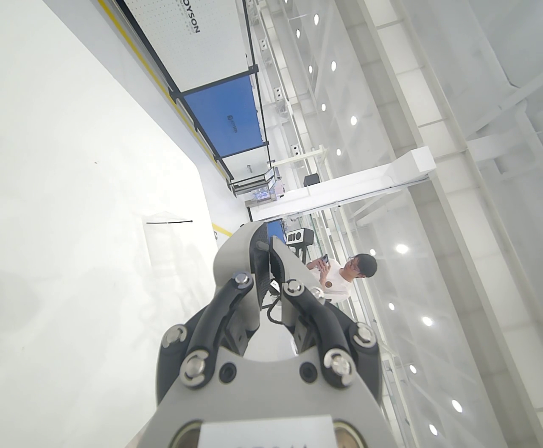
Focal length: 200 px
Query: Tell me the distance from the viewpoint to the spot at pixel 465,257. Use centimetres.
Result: Approx. 225.4 centimetres.
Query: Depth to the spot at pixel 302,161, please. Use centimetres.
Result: Approx. 468.9 centimetres.
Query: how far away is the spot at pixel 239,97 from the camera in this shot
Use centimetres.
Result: Approx. 225.7 centimetres.
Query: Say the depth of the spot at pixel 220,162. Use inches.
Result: Approx. 132.8 inches.
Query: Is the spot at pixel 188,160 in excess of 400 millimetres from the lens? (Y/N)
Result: Y.
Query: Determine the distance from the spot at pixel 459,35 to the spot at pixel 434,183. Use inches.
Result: Approx. 64.1 inches.
